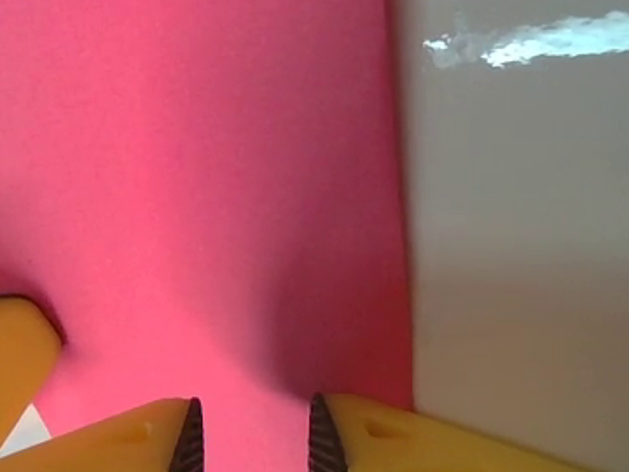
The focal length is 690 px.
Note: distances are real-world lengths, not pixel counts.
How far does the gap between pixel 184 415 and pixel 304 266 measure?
0.024 m

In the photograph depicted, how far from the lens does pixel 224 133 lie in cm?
8.9

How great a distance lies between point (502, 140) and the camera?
6.7 cm

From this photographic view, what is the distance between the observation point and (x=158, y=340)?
0.117 m

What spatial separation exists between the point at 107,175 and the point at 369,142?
48 millimetres

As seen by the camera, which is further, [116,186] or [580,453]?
[116,186]

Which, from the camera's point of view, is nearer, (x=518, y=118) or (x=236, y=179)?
(x=518, y=118)

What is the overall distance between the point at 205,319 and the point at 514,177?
0.056 metres

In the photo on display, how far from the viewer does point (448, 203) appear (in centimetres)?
7.4

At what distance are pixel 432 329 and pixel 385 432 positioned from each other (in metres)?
0.013

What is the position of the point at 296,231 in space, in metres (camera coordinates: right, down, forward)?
(-0.002, -0.001, 0.089)

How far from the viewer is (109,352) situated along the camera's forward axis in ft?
0.419

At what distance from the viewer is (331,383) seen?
0.309 ft

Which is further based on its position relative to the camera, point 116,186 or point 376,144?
point 116,186

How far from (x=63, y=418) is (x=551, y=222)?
11.8cm

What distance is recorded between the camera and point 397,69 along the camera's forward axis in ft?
0.236

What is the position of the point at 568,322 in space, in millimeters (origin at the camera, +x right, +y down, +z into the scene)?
(24, 8, 70)

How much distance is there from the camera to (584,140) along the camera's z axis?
0.063 meters

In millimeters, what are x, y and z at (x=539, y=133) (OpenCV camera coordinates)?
(21, -9, 65)

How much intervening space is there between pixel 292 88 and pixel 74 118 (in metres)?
0.041

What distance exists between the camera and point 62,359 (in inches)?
5.46
